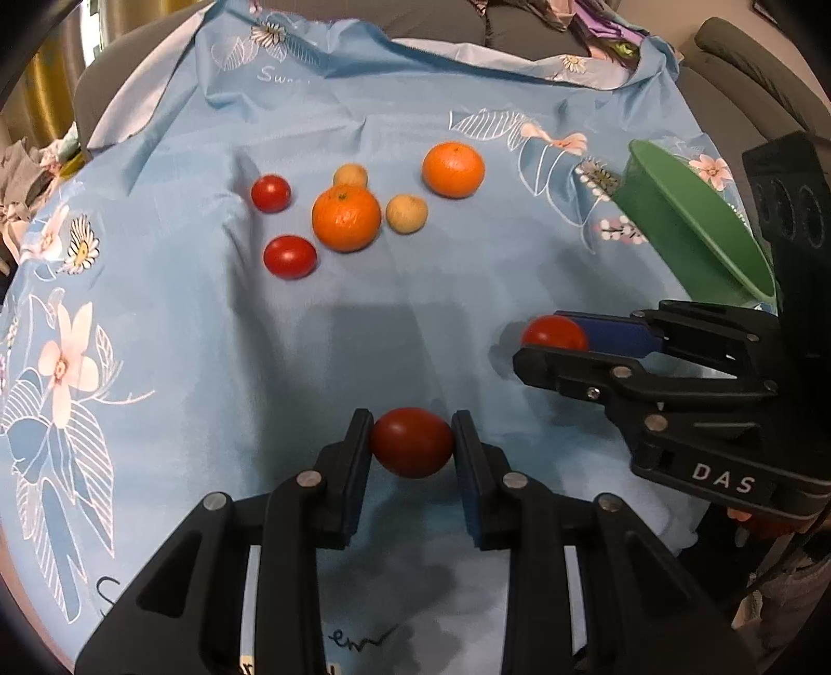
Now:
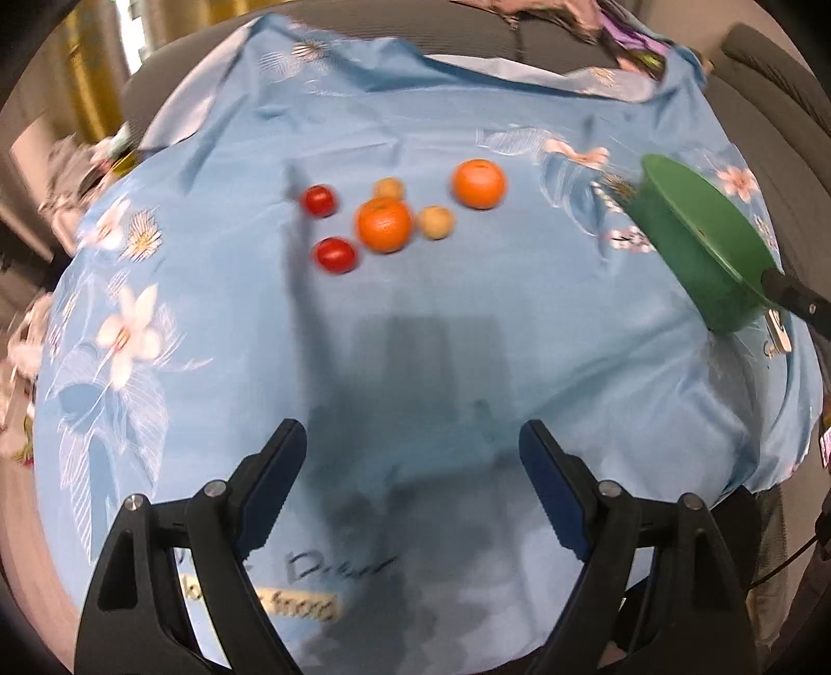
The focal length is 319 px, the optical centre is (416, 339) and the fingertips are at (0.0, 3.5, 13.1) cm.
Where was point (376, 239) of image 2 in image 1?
[336, 235]
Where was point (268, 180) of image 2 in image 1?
[215, 173]
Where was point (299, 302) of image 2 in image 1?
[247, 315]
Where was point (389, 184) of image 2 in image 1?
[351, 170]
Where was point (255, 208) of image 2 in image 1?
[199, 205]
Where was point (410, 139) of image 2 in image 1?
[374, 121]
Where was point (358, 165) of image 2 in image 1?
[315, 153]
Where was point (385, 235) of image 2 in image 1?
[347, 230]
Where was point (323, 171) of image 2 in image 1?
[277, 160]
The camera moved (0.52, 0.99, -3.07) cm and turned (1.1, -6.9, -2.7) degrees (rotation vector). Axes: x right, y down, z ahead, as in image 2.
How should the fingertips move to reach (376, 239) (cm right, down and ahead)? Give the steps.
In image 1: (336, 235)
Lens distortion: small
Corrected for the turn = (336, 235) rotated by (-1.1, 6.9, 2.7) degrees = (381, 241)
Disparity in x = 381 - 376 = 5 px, too small to triangulate
Estimated depth ≈ 19.0 cm
Right of the camera ≈ -2.5 cm
Down from the camera ≈ -6.2 cm
From the fingertips = (right, down, depth) - fingertips = (-2.5, -6.2, 19.0) - (0.0, 3.5, 13.1) = (-2.5, -9.7, 5.9) cm
Between the fingers? no
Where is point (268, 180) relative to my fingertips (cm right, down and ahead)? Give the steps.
In image 1: (215, 173)
Lens distortion: too large to triangulate
Estimated depth ≈ 20.1 cm
Right of the camera ≈ -11.2 cm
Down from the camera ≈ -12.0 cm
From the fingertips = (right, down, depth) - fingertips = (-11.2, -12.0, 20.1) - (0.0, 3.5, 13.1) = (-11.2, -15.5, 7.0) cm
Between the fingers? no
